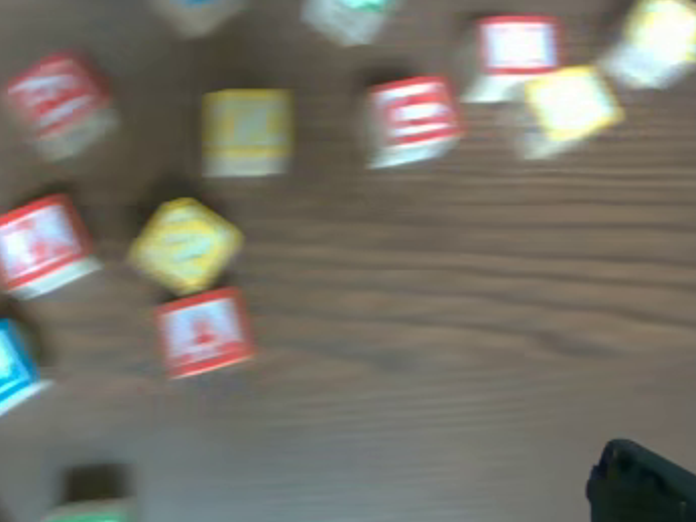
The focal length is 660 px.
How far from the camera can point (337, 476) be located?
0.290 m

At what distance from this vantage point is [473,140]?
0.333m

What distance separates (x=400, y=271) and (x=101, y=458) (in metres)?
0.157

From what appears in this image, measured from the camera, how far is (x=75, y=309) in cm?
27.8

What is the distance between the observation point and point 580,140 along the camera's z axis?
0.345 metres

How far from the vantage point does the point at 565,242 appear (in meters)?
0.333

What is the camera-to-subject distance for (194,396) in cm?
28.2

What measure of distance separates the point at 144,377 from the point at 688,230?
276 millimetres

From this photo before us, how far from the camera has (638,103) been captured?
1.171 feet

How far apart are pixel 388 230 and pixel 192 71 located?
0.399 ft

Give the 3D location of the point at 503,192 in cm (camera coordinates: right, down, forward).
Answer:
(7.5, -3.4, 33.1)

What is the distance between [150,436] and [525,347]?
0.176 m

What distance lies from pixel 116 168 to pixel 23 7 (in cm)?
9.4

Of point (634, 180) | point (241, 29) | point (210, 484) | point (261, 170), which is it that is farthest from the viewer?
point (634, 180)

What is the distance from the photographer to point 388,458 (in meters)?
0.296

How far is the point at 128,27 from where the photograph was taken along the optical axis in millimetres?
307

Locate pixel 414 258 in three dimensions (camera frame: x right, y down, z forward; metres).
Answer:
(0.030, -0.001, 0.315)

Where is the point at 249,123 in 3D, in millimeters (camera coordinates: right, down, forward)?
(-43, -59, 278)

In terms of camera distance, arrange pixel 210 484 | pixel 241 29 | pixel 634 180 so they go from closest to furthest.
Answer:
pixel 210 484, pixel 241 29, pixel 634 180

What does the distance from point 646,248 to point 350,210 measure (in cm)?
15.0

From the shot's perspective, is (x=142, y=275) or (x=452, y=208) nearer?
(x=142, y=275)

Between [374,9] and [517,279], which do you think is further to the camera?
[517,279]

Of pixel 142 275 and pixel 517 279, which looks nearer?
pixel 142 275
